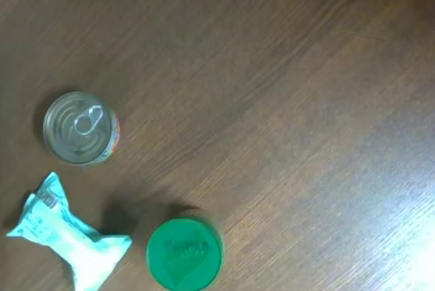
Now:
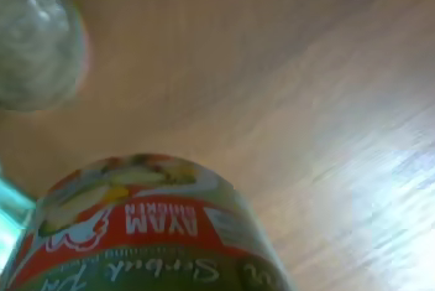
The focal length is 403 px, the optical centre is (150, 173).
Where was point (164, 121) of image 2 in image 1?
[168, 166]
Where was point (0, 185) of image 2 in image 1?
[71, 214]
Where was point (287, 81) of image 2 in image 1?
[238, 132]
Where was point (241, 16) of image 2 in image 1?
[204, 100]
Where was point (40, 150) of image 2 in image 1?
[94, 193]
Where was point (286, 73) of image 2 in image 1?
[237, 128]
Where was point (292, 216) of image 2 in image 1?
[260, 219]
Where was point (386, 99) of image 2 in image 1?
[303, 135]
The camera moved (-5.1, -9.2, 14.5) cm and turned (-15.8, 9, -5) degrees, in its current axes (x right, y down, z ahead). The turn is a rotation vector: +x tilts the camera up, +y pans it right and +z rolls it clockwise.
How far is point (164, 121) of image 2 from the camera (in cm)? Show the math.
Match in image 1: (168, 166)
Lens distortion: small
Corrected for the turn = (168, 166) rotated by (15.8, -9, 5) degrees = (109, 50)
Shift in y = 50 - 121 = -71 px
Pixels from centre = 50 - 173 = -123 px
Depth = (focal length * move down - pixels from centre * move ahead) / shift = (403 * (-9.2) - (-123) * 14.5) / (-71) = (-3707.6 - (-1783.5)) / (-71) = -1924.1 / (-71) = 27.1 cm
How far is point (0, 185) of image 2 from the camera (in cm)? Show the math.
Match in image 1: (71, 214)
Lens distortion: small
Corrected for the turn = (71, 214) rotated by (15.8, -9, 5) degrees = (2, 91)
Shift in y = 91 - 185 = -94 px
Pixels from centre = 91 - 173 = -82 px
Depth = (focal length * move down - pixels from centre * move ahead) / shift = (403 * (-9.2) - (-82) * 14.5) / (-94) = (-3707.6 - (-1189)) / (-94) = -2518.6 / (-94) = 26.8 cm
